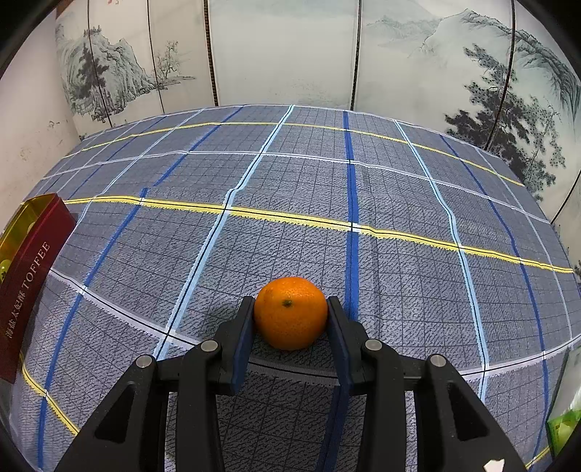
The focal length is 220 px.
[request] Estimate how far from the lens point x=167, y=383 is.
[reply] 0.061 m
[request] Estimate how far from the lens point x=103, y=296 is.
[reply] 0.127 m
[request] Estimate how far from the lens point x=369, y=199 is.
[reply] 0.190 m
